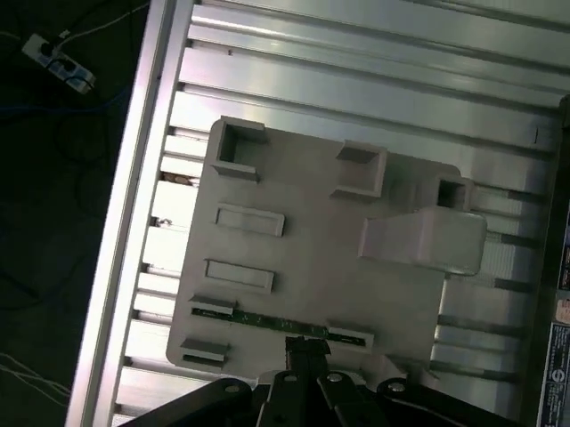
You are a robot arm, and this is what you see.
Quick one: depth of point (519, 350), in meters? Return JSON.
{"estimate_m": 0.302}
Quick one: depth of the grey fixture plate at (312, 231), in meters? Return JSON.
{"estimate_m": 0.294}
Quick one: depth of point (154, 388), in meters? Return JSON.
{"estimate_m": 0.294}
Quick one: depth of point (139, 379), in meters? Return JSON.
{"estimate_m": 0.294}
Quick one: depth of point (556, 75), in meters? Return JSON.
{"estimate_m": 0.313}
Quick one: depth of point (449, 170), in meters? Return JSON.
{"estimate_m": 0.302}
